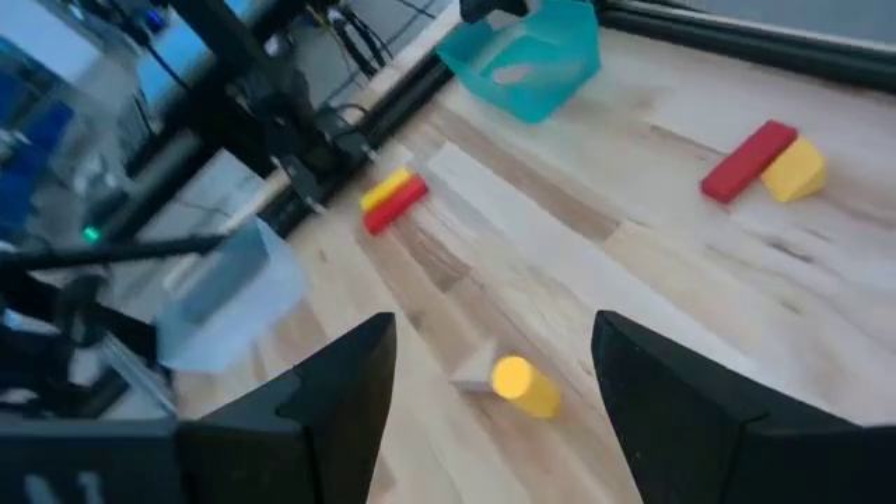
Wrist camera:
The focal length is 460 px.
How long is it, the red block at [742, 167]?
About 8.0 cm.
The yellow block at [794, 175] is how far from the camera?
About 33.3 cm from the camera.
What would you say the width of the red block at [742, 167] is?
Something like 2.8 cm.
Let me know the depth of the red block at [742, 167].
Maybe 35.7 cm.
